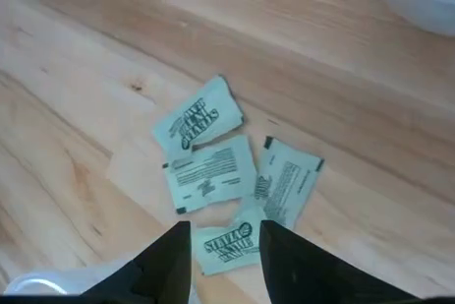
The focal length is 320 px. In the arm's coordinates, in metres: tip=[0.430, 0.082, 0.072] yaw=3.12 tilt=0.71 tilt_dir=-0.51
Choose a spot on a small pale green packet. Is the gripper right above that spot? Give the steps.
Small pale green packet: at (289, 168)
Going straight down, the gripper lands at: (303, 212)
Error right in the image ≈ -0.007 m
Error up in the image ≈ 0.024 m
Image right, in the arm's axes = (cos(yaw), sin(yaw)) = (cos(3.12), sin(3.12)) = (-1.000, 0.022)
Image up, in the arm's axes = (-sin(yaw), cos(yaw)) = (-0.022, -1.000)
Move = error right × image right + error up × image up = -0.007 × (-1.000, 0.022) + 0.024 × (-0.022, -1.000) = (0.006, -0.024) m
Goal = tip + move = (0.430, 0.082) + (0.006, -0.024) = (0.436, 0.058) m
Distance to move = √(0.006² + (-0.024)²) = 0.025 m
Lined up (within 0.02 m)? 0.025 ≥ 0.02, so no
